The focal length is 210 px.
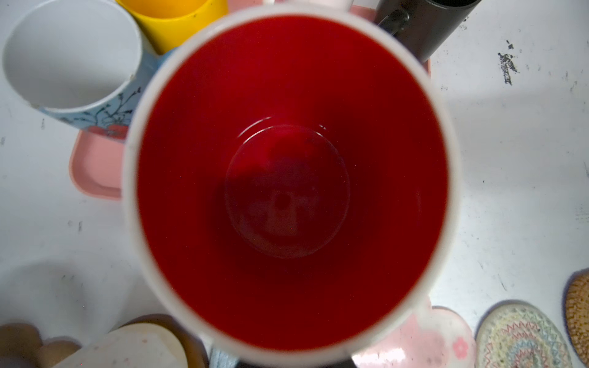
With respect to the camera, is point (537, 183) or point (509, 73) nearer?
point (537, 183)

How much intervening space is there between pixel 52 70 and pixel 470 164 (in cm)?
41.0

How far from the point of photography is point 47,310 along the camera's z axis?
193mm

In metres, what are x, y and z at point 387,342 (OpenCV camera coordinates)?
(0.096, 0.154, 0.210)

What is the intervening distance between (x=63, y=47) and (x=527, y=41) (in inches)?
21.27

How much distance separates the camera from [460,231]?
0.238 meters

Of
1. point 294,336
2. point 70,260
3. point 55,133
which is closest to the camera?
point 294,336

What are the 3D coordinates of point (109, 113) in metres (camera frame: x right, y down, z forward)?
(-0.118, -0.039, 0.133)

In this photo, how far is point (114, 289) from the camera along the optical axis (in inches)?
7.87

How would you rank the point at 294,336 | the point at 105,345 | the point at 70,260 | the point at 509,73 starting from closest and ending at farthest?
the point at 294,336
the point at 105,345
the point at 70,260
the point at 509,73

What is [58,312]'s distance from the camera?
19.3 cm

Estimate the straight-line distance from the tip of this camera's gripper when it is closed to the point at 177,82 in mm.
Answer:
90

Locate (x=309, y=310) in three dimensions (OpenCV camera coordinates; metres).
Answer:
(0.005, 0.041, 0.069)

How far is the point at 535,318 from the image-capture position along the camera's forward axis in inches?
8.71

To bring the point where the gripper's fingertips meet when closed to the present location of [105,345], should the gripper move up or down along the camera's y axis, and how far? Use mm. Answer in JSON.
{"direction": "down", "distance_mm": 52}

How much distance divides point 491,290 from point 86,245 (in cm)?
42.9

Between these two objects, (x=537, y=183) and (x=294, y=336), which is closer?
(x=294, y=336)

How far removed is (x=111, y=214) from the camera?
0.213 metres

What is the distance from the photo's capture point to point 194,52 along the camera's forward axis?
0.056 m

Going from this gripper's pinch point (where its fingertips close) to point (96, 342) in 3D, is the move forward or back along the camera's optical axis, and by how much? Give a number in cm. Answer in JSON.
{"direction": "forward", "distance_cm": 4.6}

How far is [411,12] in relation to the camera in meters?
0.183

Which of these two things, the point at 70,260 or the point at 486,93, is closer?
the point at 70,260

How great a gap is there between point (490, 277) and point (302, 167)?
10.32 inches

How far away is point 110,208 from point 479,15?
0.535 metres

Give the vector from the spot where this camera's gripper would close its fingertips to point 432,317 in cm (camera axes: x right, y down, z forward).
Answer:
(14.7, 8.5, 12.3)

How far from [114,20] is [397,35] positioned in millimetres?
237

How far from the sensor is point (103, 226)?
0.690ft
